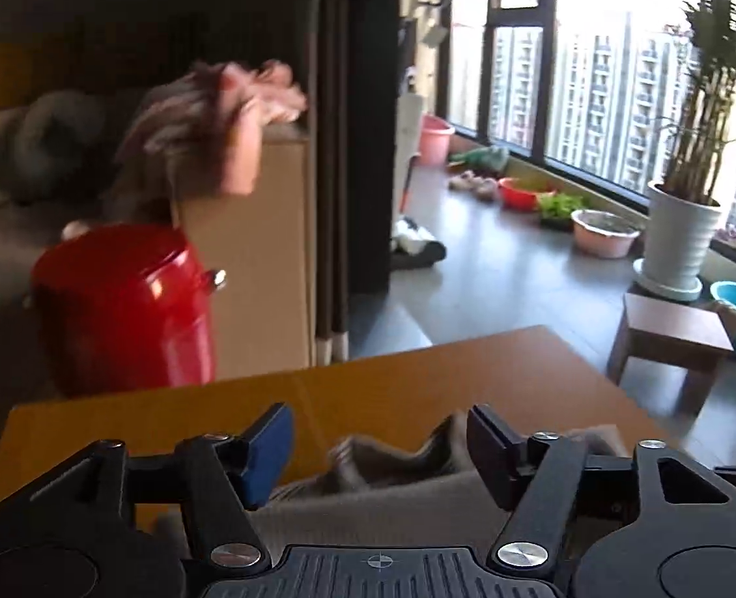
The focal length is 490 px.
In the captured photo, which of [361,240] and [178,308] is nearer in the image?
[178,308]

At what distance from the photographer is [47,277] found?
0.505m

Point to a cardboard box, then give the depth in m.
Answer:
[260, 244], 0.820 m

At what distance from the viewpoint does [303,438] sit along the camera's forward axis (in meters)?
0.346

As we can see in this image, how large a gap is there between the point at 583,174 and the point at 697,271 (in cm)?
111.3

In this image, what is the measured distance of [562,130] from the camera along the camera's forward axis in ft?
8.877

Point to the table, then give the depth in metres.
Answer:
(410,381), 0.409 metres

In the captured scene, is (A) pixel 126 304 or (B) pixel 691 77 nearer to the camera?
(A) pixel 126 304

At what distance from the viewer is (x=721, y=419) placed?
3.609 ft

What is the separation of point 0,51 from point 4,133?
32.1 cm

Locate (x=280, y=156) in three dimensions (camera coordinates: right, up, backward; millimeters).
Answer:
(-145, 236, -776)

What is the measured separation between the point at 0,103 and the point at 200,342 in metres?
1.225

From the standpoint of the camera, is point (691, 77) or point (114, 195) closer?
point (114, 195)

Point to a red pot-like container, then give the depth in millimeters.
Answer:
(123, 303), 520 millimeters

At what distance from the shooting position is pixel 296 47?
0.914 metres

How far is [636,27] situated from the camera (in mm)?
1927

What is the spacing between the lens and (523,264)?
1992 millimetres

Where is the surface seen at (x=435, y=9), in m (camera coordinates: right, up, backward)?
(0.259, 1.134, -1.663)

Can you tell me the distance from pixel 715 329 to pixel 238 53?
1.627 m

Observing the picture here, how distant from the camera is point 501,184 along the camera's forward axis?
2.760 meters

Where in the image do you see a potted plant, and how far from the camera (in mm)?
(683, 231), 1525 mm

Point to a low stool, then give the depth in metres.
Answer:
(677, 335), 1.086 metres
